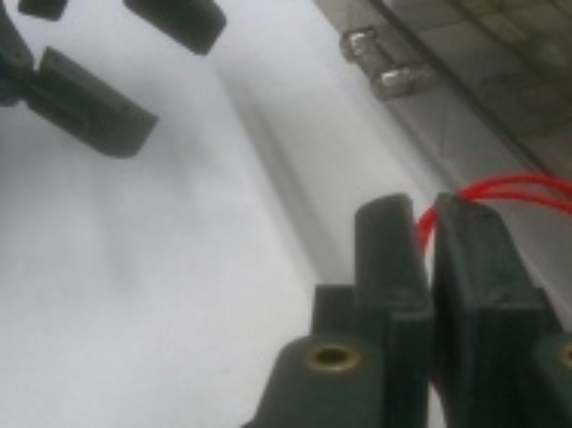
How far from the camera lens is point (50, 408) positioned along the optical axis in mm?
226

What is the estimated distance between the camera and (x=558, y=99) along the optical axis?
0.225 metres

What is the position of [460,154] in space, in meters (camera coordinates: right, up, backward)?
(0.049, 0.017, -0.181)

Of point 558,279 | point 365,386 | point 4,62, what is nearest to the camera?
point 365,386

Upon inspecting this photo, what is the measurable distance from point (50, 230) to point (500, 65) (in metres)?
0.193

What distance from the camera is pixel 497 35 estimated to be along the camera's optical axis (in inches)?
9.93

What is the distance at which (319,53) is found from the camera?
0.377 m

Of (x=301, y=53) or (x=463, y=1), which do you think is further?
(x=301, y=53)

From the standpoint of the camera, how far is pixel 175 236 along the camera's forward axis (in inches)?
10.97

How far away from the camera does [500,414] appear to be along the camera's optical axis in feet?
0.241

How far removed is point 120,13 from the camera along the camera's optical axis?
42.0cm

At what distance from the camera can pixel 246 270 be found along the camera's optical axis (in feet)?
0.864

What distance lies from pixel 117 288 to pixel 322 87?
157mm

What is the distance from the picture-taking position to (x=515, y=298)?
72 mm

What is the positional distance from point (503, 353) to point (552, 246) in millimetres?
86

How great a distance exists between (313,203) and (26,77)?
4.79 inches

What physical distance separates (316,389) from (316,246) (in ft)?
0.679

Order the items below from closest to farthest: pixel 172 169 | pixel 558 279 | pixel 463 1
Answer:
pixel 558 279, pixel 463 1, pixel 172 169

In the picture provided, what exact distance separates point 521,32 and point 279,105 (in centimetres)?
13.7

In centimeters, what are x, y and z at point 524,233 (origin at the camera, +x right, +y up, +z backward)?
(5.9, -0.5, -15.9)

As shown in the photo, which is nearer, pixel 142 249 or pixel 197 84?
pixel 142 249

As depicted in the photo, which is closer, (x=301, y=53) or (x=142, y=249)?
(x=142, y=249)

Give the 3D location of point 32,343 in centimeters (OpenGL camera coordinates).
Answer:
(-8.8, -4.6, -24.5)
